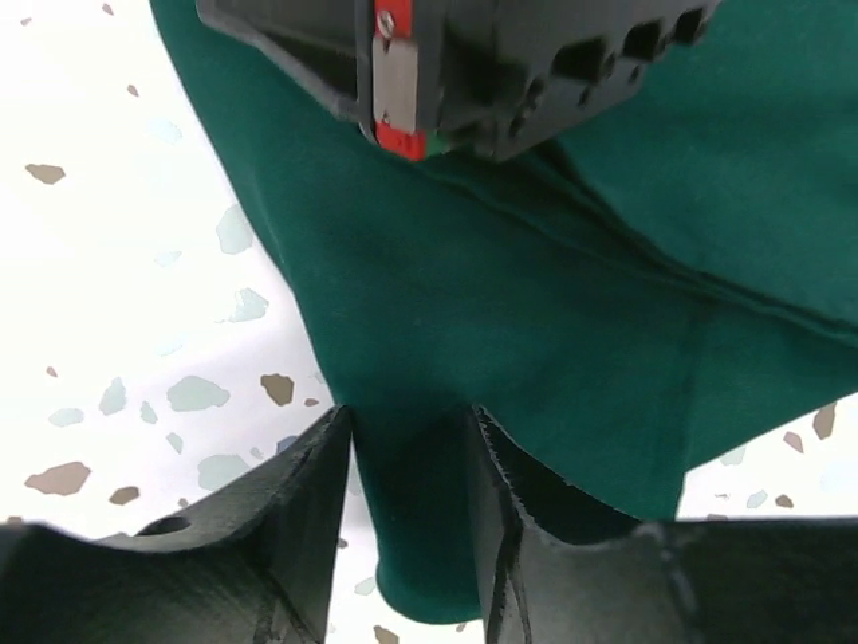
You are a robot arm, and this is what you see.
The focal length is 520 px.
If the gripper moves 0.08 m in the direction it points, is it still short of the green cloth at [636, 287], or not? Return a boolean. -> false
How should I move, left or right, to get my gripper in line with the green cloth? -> right
